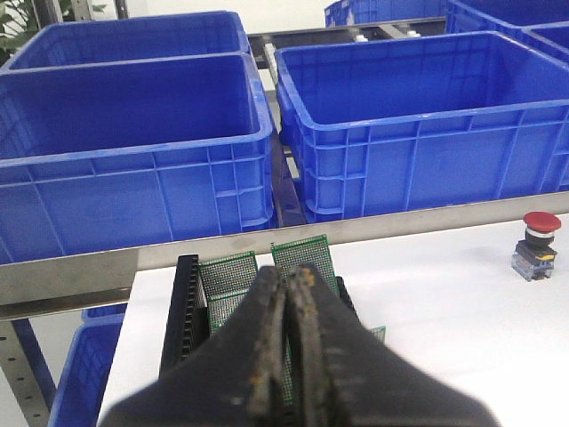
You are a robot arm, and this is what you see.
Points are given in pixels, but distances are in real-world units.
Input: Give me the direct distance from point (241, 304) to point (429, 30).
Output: Straight line: 1467 millimetres.
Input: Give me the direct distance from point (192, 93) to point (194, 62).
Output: Straight line: 56 millimetres.
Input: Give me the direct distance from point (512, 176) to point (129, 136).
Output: Straight line: 643 millimetres.
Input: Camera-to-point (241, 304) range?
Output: About 99 millimetres.
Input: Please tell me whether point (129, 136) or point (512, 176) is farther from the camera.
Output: Point (129, 136), by depth.
